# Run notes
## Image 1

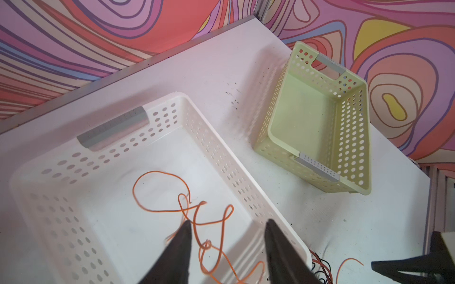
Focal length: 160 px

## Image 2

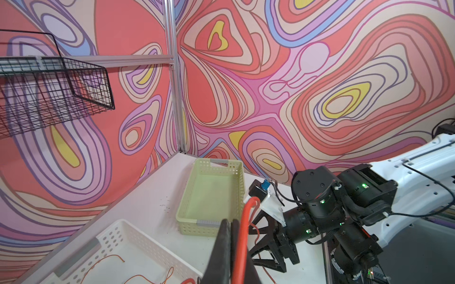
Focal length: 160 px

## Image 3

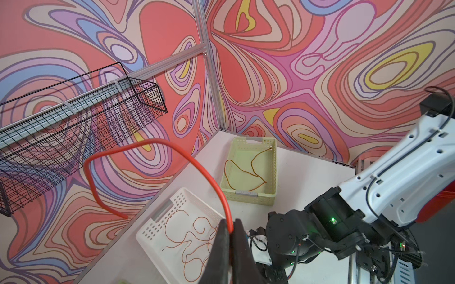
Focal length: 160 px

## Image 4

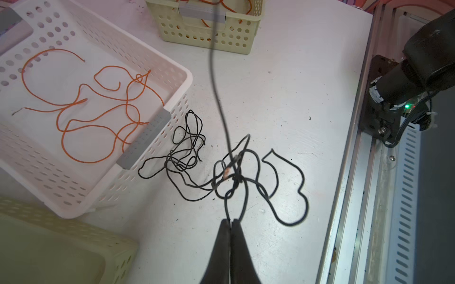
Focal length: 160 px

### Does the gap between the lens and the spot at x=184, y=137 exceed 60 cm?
Nope.

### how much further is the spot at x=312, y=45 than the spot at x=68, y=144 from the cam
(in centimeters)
11.8

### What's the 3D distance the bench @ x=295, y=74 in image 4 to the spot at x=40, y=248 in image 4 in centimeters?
49.5

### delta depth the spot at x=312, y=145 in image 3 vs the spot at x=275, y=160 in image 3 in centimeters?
10.8

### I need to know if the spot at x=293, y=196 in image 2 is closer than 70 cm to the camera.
Yep.

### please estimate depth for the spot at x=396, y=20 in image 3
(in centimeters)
42.2

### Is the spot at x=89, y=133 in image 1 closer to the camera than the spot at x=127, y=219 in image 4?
Yep.

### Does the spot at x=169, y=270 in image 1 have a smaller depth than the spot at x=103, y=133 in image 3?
Yep.

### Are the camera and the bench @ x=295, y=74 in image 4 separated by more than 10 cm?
Yep.

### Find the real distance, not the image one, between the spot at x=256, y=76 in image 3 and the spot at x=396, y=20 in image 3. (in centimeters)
44.6

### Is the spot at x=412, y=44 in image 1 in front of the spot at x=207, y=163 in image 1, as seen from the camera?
Nope.

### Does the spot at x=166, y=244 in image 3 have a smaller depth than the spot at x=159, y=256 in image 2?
Nope.

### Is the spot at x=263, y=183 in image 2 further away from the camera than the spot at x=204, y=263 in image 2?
Nope.

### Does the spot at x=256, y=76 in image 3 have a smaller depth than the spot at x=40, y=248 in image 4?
Nope.

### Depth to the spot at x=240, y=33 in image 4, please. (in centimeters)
30.0

